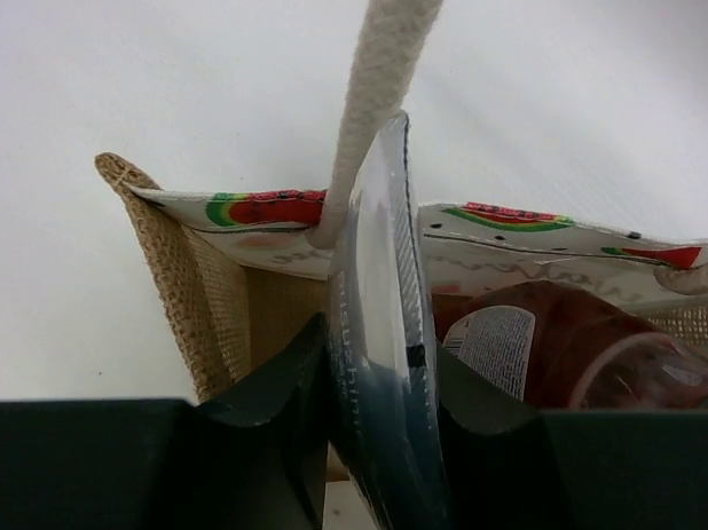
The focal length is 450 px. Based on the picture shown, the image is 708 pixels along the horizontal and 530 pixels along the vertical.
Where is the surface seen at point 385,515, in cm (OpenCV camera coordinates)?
(0.6, 4.5, 7.9)

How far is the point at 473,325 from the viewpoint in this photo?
169mm

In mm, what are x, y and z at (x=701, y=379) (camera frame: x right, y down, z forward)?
(73, 24, 91)

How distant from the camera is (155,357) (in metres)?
0.243

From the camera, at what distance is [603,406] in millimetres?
99

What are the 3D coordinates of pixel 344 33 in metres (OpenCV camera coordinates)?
(-0.006, -0.147, 0.284)

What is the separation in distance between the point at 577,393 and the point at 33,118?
30.4cm

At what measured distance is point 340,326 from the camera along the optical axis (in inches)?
3.46

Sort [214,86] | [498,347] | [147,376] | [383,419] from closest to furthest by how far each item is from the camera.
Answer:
[383,419], [498,347], [147,376], [214,86]

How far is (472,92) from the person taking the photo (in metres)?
0.285

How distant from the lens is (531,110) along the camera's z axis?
0.941 feet

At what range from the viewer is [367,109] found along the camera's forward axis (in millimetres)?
70

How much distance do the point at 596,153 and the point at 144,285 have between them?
0.947 ft

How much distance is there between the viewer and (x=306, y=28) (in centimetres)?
28.2

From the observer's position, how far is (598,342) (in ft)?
0.365

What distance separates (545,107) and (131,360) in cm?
29.4

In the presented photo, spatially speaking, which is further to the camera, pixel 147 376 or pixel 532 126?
pixel 532 126

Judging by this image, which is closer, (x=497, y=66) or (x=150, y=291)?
(x=150, y=291)

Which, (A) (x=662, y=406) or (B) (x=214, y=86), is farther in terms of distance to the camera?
(B) (x=214, y=86)

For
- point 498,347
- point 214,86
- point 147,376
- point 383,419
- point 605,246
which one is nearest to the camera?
point 383,419

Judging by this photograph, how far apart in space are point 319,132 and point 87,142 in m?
0.133

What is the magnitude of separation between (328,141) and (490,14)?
14.4 centimetres

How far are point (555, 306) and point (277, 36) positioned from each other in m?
0.238
